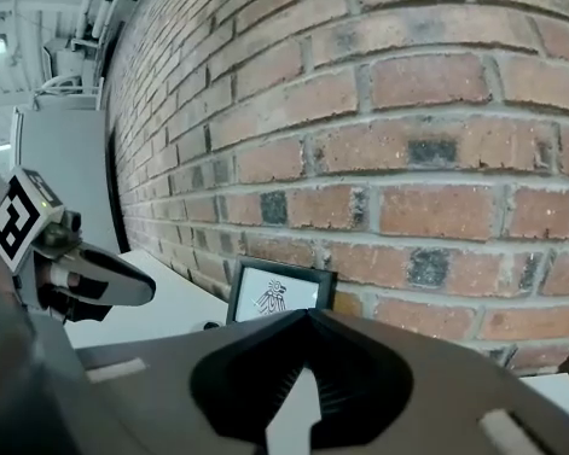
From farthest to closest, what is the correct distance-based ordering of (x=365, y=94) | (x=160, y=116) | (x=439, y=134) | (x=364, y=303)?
(x=160, y=116) > (x=364, y=303) > (x=365, y=94) > (x=439, y=134)

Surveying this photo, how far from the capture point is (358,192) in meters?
0.16

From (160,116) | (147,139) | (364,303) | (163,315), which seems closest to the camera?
(364,303)

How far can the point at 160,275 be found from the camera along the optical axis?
45.8 centimetres

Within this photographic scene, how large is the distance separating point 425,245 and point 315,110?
17.2cm

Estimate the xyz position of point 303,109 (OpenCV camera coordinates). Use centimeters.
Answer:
(1.8, -12.6, 17.2)

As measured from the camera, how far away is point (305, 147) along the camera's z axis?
0.604 ft

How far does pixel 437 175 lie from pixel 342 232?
106 mm

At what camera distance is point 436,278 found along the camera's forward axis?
0.443ft

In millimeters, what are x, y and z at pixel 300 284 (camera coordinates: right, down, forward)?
(18, 67, 209)

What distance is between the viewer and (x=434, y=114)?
0.10m

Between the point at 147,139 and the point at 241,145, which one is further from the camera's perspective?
the point at 147,139

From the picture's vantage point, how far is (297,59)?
16.0cm

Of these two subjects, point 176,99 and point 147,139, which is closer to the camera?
point 176,99

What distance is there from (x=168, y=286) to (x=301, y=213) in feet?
1.28

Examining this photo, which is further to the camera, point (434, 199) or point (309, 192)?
point (309, 192)

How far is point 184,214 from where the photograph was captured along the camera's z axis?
0.38m

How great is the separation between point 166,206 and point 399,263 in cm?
51.4

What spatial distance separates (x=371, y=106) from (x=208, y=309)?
1.245ft

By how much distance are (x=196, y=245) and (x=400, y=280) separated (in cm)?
37.8

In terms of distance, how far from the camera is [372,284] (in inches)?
6.93

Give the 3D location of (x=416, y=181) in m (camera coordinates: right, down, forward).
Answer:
(0.113, -0.040, 0.130)

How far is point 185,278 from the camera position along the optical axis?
47.0 cm
